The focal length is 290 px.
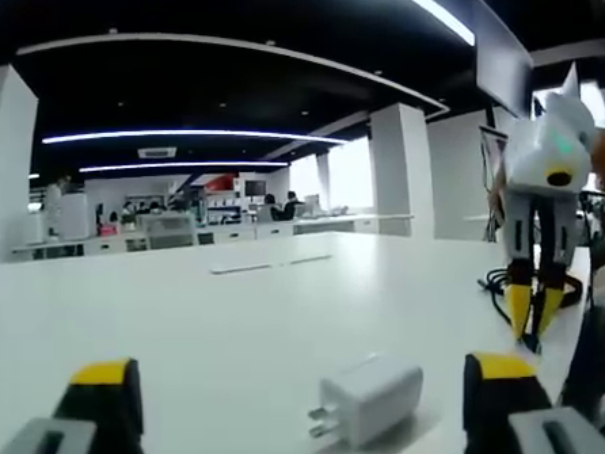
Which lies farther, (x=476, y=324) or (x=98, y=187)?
(x=98, y=187)

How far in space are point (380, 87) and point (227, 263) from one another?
14.030 ft

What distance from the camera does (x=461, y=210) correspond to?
15.517ft

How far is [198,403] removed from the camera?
0.507 feet

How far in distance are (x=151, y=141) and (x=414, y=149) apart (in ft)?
16.178

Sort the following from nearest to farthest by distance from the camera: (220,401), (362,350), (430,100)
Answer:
(220,401), (362,350), (430,100)

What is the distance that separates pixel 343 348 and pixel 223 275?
0.375 metres

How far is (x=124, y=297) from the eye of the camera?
1.291 feet

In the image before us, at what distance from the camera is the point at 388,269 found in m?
0.530

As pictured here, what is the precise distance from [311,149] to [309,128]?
47.2 cm

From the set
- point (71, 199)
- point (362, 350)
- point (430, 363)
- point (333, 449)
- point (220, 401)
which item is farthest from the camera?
point (71, 199)

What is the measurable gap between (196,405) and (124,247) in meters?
2.381

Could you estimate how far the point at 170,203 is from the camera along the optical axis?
574.6 cm

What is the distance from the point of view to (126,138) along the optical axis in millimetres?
4494

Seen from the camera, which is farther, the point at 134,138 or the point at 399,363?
the point at 134,138

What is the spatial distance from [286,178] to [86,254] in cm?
463.1

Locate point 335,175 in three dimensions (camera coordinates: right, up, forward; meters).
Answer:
(0.697, 1.081, 5.917)

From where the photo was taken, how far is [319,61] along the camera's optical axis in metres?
2.994

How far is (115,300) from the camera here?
0.376m

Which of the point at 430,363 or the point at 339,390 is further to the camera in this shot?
the point at 430,363

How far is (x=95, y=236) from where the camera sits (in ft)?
6.759

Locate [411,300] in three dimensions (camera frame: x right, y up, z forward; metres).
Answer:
(0.140, -0.094, 0.340)

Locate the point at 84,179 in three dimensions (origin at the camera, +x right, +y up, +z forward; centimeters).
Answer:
(-491.6, 108.8, 503.2)
